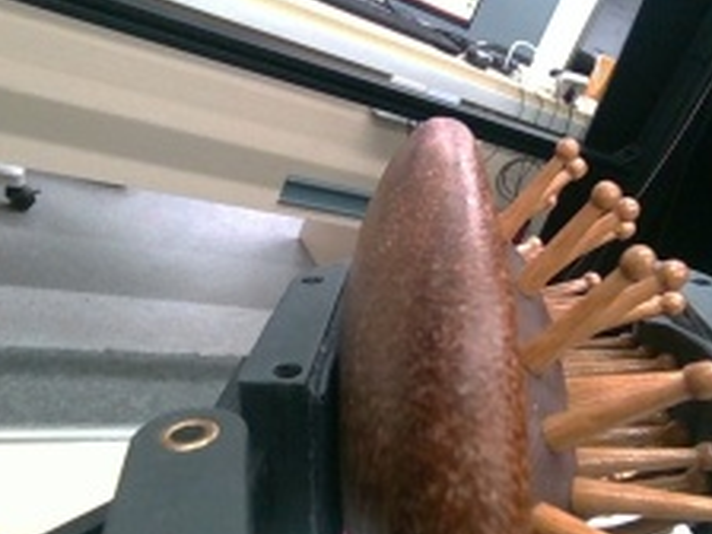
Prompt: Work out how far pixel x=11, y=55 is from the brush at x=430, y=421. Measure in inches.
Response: Approx. 49.8 in.

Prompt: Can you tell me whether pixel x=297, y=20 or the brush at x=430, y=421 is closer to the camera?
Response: The brush at x=430, y=421.

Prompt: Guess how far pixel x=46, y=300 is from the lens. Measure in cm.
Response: Approx. 148.5 cm.

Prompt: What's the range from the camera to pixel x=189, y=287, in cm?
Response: Approx. 172.1 cm.

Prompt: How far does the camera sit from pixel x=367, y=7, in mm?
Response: Approx. 1485 mm.

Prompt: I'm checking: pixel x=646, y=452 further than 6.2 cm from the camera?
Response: Yes.

